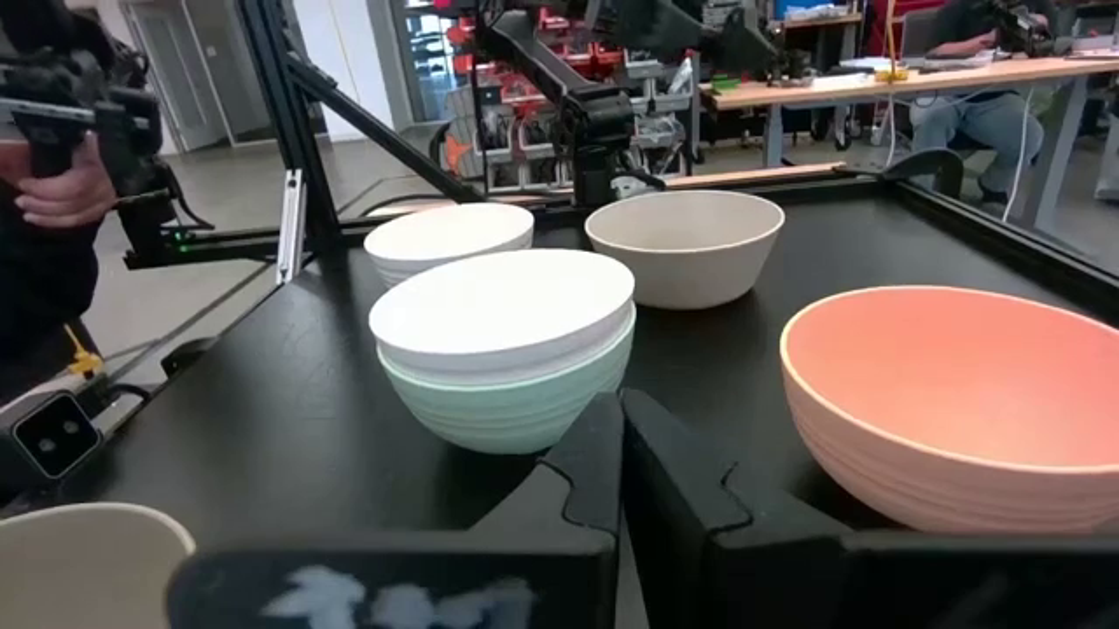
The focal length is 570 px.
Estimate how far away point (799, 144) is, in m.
3.96
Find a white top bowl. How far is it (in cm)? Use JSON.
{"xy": [448, 320], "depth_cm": 33.4}
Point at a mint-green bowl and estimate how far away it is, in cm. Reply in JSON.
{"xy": [499, 418], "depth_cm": 27.3}
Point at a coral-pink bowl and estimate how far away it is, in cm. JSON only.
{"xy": [953, 390], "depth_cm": 30.1}
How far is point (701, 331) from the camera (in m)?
0.44
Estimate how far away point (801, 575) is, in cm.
4.1
